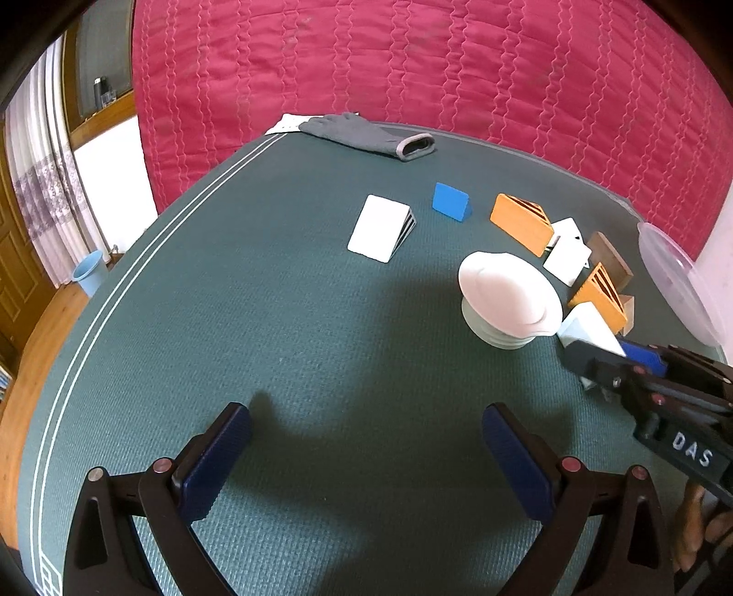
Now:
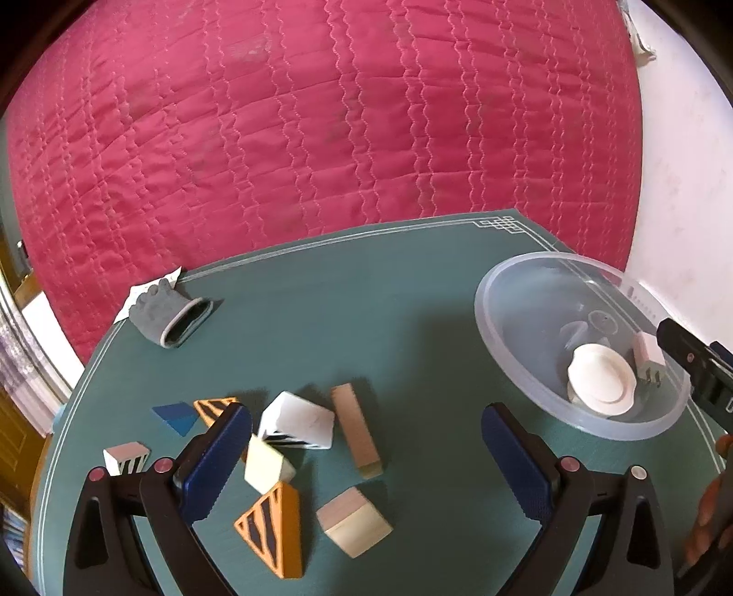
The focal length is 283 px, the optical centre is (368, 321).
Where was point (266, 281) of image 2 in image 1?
[472, 154]
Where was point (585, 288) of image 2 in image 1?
[675, 266]
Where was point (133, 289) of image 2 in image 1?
[288, 116]
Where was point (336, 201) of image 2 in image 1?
[518, 126]
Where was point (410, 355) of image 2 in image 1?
hidden
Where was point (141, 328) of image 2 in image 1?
[338, 137]
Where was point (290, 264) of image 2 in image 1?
[487, 152]
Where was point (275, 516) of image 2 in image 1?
[608, 280]
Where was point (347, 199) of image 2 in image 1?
[527, 130]
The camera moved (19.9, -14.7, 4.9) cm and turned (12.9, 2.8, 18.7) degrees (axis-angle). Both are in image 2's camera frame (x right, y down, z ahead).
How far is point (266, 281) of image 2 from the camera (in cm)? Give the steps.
In image 1: (472, 154)
Lens distortion: too large to triangulate
Depth ~ 35.6 cm
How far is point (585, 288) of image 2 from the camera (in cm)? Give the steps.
In image 1: (675, 266)
Lens distortion: too large to triangulate
Depth ~ 24.4 cm
